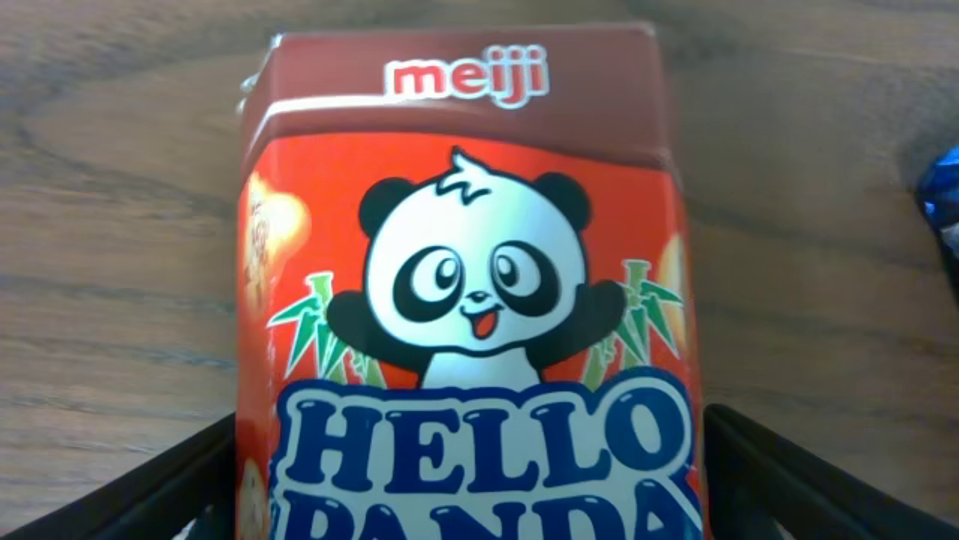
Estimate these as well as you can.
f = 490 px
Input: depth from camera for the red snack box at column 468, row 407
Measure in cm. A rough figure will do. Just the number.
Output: 6
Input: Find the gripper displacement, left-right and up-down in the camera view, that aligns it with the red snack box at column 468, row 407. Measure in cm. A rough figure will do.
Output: left 0, up 3
